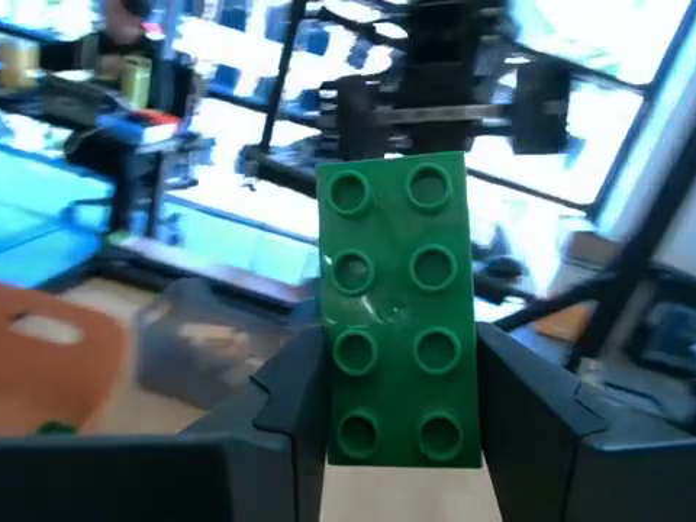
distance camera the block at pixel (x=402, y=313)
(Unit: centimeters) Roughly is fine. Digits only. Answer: 10
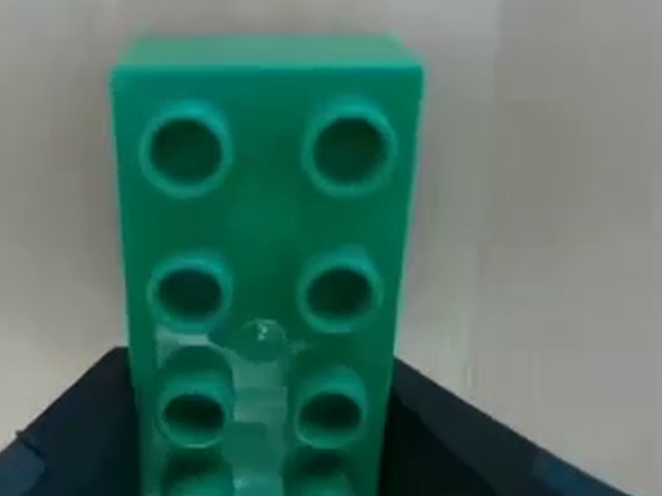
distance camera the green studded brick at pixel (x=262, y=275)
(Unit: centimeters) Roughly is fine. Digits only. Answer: 8
